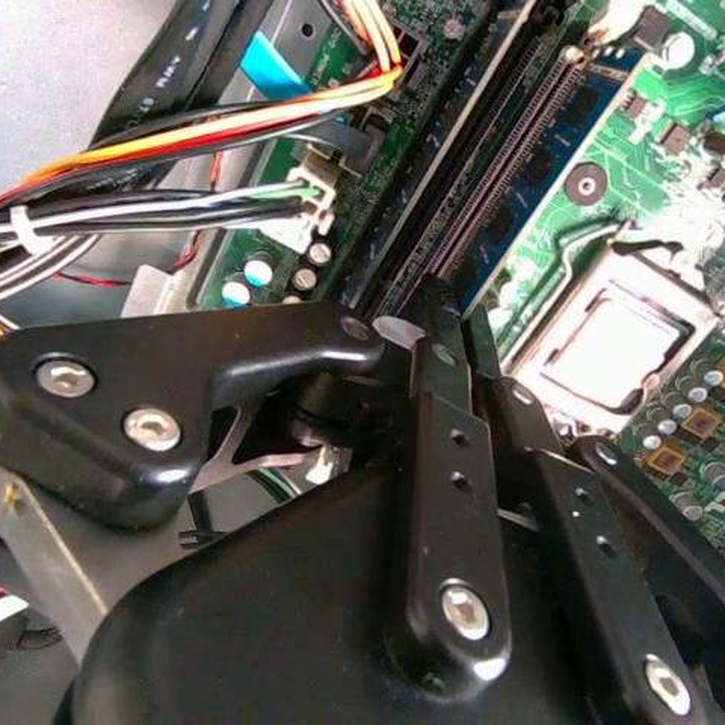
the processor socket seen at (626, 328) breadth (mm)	55
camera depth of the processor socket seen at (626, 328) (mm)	184
